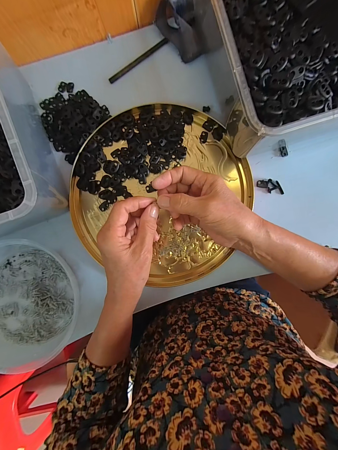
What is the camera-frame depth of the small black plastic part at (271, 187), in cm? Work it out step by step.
Edge pixels: (256, 185), (282, 188)
True span across the line of sight ≈ 4.4 cm
Apparent span = sqrt((282 - 256)^2 + (188 - 185)^2) = 26 px
Focal length ≈ 190 px
Depth = focal length * true span / apparent span = 190 * 4.4 / 26 = 32.2 cm
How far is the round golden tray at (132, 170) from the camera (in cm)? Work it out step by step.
Edge pixels: (69, 195), (254, 195)
True span across the line of sight ≈ 31.1 cm
Apparent span = 254 - 69 = 185 px
Depth = focal length * true span / apparent span = 190 * 31.1 / 185 = 31.9 cm
